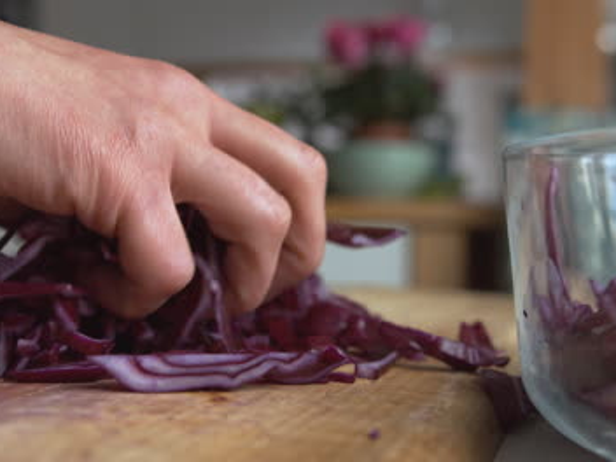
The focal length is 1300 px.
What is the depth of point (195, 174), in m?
0.796
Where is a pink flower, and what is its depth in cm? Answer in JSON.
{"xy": [396, 34], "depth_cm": 158.4}
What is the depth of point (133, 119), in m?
0.788
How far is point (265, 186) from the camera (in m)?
0.810
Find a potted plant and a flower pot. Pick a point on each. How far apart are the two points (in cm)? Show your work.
Potted plant: pixel (378, 107), depth: about 155.8 cm
Flower pot: pixel (382, 168), depth: about 156.4 cm
Offset across the image: about 7.3 cm
Depth offset = 156.4 - 155.8 = 0.6 cm
Straight-line distance = sqrt(offset across the image^2 + depth offset^2) = sqrt(7.3^2 + 0.6^2) = 7.3 cm
